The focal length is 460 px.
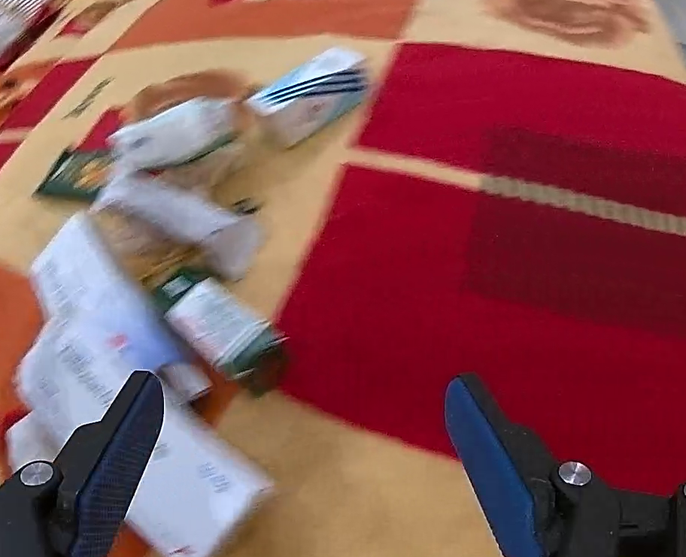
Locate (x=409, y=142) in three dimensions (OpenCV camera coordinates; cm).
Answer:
(3.8, -7.5, 24.9)

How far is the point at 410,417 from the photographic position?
0.173 metres

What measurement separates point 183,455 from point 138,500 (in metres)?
0.025

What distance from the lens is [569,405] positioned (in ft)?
0.532

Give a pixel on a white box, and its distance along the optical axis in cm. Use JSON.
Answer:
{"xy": [181, 491], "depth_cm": 13.9}

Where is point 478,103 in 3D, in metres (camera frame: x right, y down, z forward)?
(0.083, -0.103, 0.257)

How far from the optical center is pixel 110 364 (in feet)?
0.534

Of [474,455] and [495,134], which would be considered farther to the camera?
[495,134]

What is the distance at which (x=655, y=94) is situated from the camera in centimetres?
23.7

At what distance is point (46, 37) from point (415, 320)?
1.021 m

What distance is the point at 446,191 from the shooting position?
0.226 m

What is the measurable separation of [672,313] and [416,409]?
0.125m

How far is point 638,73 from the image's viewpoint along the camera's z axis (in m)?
0.250

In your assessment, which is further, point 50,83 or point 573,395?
point 50,83

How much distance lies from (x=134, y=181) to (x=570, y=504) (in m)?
0.217

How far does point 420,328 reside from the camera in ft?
0.629

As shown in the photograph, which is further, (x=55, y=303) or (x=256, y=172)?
(x=256, y=172)

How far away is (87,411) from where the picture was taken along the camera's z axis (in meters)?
0.153
